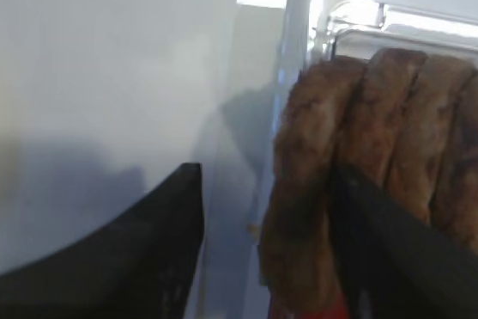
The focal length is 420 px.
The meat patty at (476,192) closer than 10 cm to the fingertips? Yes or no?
yes
